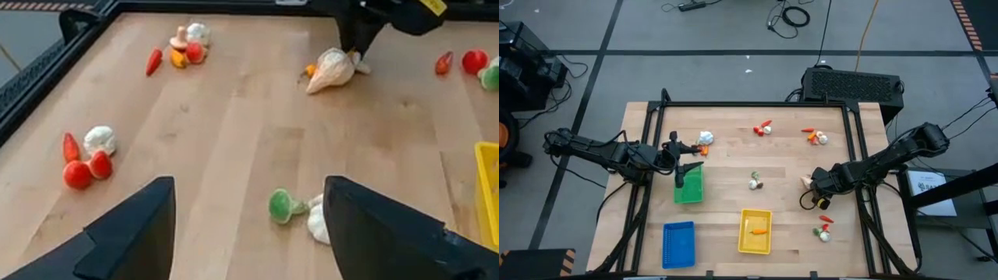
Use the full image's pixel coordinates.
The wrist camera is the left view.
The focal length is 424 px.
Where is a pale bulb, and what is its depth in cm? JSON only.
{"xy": [333, 71], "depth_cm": 51.7}
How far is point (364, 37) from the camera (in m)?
0.530
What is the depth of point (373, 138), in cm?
46.0
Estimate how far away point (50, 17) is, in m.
3.061
